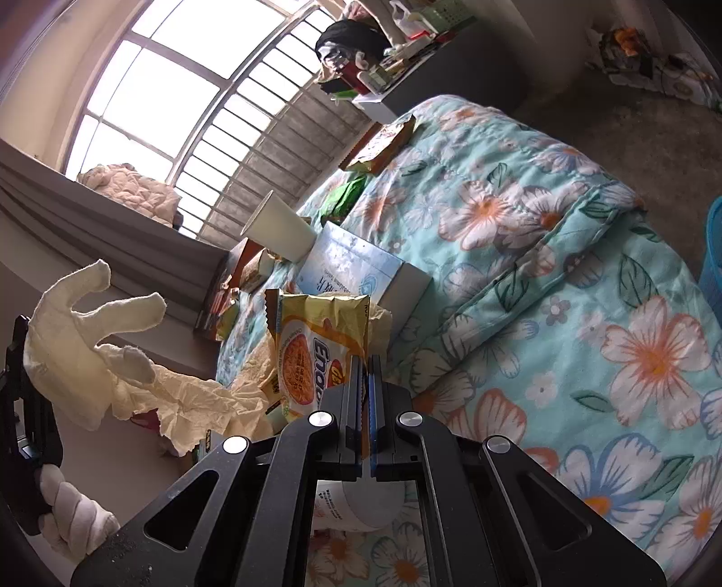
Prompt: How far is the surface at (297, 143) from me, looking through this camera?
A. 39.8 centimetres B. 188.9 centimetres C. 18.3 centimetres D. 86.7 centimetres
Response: B.

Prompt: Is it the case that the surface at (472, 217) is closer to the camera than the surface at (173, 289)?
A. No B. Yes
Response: B.

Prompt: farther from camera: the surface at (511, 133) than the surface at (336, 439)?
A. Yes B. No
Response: A.

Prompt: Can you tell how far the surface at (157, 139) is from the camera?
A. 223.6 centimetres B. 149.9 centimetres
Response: B.

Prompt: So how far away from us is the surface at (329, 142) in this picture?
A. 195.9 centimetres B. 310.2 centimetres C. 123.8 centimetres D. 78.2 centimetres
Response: A.

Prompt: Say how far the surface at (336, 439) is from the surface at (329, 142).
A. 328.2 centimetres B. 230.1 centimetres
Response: B.

